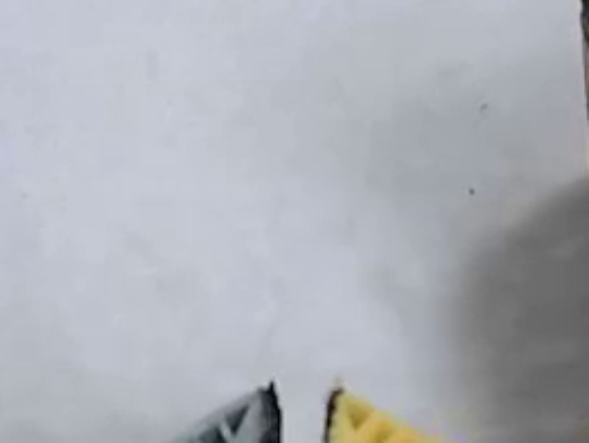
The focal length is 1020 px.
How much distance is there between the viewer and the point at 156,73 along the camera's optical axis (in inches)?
9.72

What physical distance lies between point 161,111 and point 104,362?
0.06 meters

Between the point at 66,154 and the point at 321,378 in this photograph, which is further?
the point at 66,154

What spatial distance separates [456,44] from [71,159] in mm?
92

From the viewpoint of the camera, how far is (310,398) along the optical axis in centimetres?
19.4

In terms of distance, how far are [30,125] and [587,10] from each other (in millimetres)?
141

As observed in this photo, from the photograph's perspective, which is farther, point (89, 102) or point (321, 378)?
point (89, 102)

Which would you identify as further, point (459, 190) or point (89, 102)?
point (89, 102)

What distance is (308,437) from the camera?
0.19m

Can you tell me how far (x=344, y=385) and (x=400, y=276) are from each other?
0.98 inches

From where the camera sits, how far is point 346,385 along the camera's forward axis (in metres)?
0.19

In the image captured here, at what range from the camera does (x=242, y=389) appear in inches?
7.81

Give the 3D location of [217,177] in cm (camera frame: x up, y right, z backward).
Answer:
(1.0, -1.7, -22.6)

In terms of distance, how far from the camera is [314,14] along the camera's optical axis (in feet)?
0.80

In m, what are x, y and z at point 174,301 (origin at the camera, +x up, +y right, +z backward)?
(-0.017, -0.025, -0.213)

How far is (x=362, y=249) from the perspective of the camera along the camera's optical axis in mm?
208

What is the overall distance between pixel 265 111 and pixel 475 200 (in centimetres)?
5.4

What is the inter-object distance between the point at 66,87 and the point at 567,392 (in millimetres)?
141

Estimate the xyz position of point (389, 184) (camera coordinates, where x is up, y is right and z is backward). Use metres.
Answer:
(0.008, 0.020, -0.214)

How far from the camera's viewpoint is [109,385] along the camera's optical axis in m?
0.21

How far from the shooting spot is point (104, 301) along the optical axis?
0.22 metres
